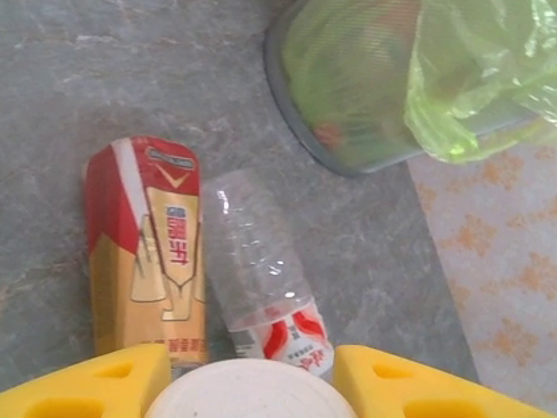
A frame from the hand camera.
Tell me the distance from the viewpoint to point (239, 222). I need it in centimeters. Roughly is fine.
around 37 cm

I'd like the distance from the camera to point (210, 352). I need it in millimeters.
around 381 mm

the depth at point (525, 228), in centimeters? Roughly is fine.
around 68 cm

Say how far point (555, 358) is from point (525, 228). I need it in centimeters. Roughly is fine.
around 16 cm

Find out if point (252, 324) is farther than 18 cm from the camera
yes

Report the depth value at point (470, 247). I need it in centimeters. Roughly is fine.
around 72 cm

